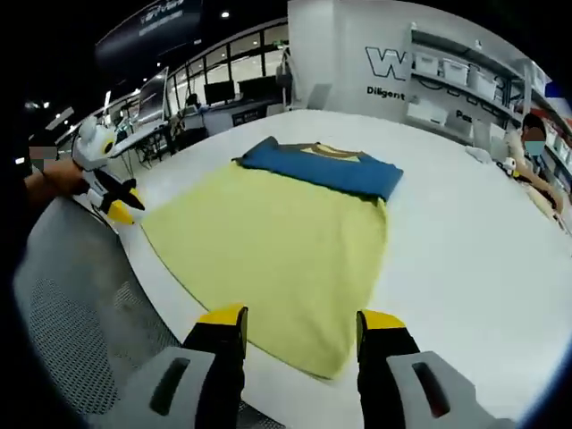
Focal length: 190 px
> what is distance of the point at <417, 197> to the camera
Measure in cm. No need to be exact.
28 cm
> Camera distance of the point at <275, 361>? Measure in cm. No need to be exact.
12 cm
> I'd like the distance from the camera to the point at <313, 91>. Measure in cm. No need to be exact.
201 cm
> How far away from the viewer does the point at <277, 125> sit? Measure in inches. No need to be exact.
28 in
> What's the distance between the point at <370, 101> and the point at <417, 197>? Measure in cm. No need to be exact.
252 cm
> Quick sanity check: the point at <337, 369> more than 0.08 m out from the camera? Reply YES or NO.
YES
